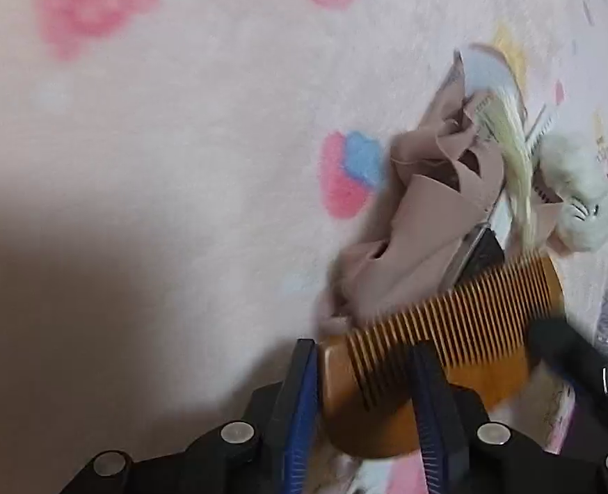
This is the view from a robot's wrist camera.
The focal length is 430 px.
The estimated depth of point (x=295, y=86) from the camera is 4.7 in.
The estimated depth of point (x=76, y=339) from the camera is 3.3 in.
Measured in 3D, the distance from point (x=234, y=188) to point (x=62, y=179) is 1.8 in.
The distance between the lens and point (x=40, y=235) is 3.1 in.
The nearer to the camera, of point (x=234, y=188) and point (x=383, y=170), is point (x=234, y=188).
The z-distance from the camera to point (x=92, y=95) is 3.2 in.
